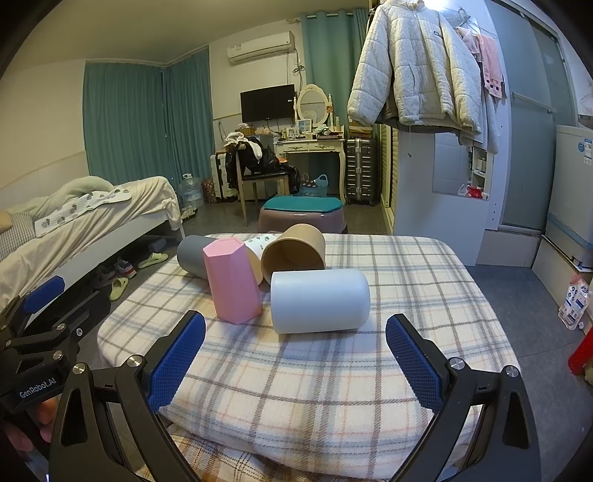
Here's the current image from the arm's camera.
the camera and the checked tablecloth seen at (x=333, y=371) more than 100 millimetres apart? (yes/no)
yes
I need to know if the patterned white cup seen at (x=256, y=247) is closer than 700 millimetres to the camera. (yes/no)
yes
Given 200 millimetres, is the pink faceted cup seen at (x=232, y=280) nearer the camera than that? (yes/no)
no
distance from the patterned white cup seen at (x=256, y=247) to the grey cup seen at (x=191, y=260)?
116 millimetres
Find the depth of the brown cup seen at (x=295, y=250).
360 millimetres
What's the z-distance of point (x=376, y=165) from the camera?
2183 millimetres
